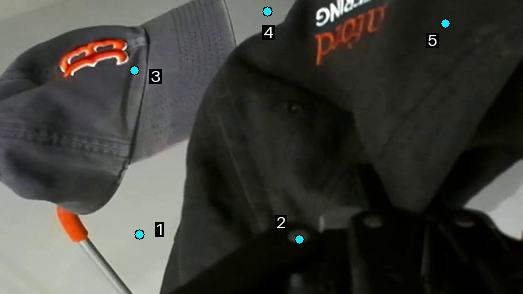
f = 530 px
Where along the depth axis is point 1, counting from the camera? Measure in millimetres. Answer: Around 858 mm
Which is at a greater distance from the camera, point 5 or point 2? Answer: Point 5
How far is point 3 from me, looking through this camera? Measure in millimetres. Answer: Around 406 mm
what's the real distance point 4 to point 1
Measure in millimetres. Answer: Around 761 mm
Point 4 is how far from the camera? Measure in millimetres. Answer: Around 1398 mm
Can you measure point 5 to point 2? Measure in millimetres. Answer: Around 70 mm
